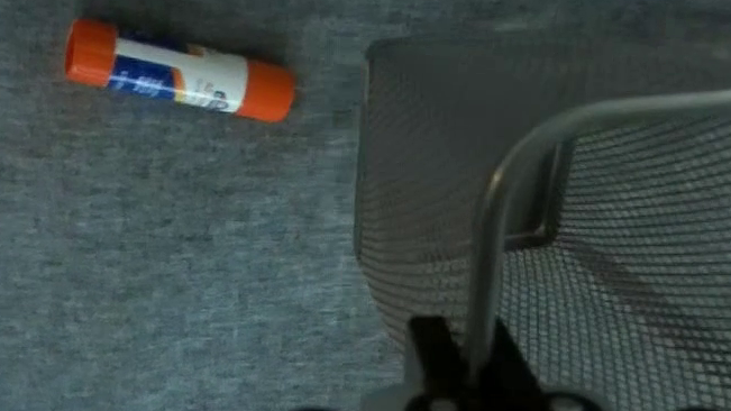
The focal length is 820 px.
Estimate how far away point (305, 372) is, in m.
0.531
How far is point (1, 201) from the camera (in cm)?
43.1
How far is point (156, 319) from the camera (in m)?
0.485
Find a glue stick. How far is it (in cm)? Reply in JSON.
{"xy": [124, 62], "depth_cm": 36.9}
